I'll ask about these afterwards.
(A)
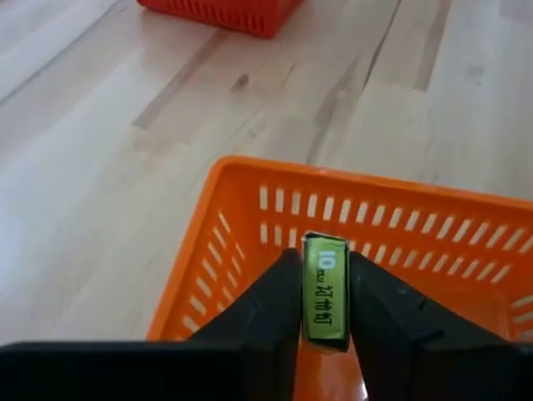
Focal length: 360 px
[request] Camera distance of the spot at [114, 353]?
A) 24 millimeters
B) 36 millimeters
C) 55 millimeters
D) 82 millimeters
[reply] B) 36 millimeters
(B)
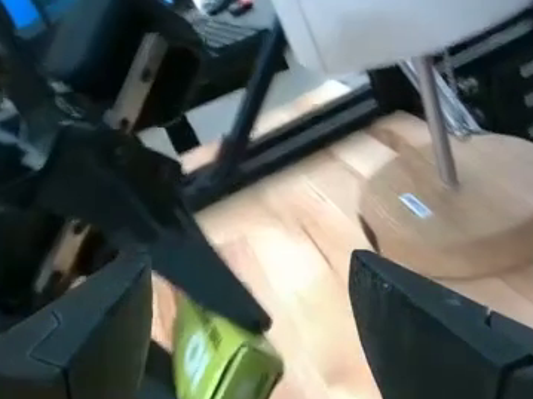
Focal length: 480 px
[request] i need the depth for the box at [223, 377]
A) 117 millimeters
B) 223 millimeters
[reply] A) 117 millimeters
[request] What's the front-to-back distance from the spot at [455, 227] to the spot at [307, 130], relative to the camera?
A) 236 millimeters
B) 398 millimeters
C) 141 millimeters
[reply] A) 236 millimeters
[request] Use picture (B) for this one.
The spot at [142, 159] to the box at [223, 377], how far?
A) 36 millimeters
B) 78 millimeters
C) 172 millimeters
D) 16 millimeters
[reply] B) 78 millimeters
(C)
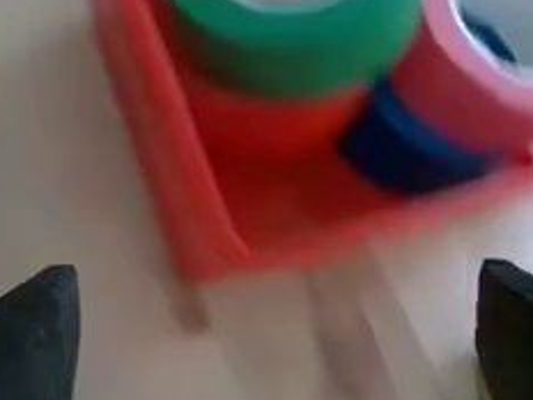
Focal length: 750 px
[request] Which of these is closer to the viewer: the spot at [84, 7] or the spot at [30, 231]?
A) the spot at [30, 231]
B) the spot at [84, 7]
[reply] A) the spot at [30, 231]
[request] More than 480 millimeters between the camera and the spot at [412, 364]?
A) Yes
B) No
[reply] B) No
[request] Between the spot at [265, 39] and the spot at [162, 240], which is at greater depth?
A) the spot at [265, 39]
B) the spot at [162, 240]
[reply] B) the spot at [162, 240]
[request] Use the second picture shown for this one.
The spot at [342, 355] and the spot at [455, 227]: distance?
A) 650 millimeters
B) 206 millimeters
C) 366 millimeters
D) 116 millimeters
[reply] D) 116 millimeters
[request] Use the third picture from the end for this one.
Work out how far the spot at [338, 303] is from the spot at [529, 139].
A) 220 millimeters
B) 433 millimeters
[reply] A) 220 millimeters
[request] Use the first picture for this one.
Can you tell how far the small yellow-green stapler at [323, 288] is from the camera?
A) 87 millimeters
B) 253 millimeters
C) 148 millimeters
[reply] A) 87 millimeters
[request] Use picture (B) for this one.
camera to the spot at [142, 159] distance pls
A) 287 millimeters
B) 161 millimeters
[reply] B) 161 millimeters
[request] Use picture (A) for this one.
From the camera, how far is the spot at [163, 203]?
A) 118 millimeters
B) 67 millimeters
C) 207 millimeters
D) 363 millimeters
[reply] C) 207 millimeters
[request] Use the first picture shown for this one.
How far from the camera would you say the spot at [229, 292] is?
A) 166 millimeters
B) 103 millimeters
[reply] A) 166 millimeters
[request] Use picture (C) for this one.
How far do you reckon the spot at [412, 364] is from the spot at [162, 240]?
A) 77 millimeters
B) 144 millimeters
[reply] A) 77 millimeters
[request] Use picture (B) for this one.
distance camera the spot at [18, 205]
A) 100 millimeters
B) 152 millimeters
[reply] B) 152 millimeters
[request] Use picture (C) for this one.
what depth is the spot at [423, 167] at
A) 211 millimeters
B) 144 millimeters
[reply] A) 211 millimeters
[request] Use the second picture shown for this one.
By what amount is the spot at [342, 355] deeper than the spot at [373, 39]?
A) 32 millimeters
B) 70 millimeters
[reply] B) 70 millimeters
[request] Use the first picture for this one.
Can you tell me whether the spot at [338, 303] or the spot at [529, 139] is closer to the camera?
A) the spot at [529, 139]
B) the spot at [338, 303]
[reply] B) the spot at [338, 303]
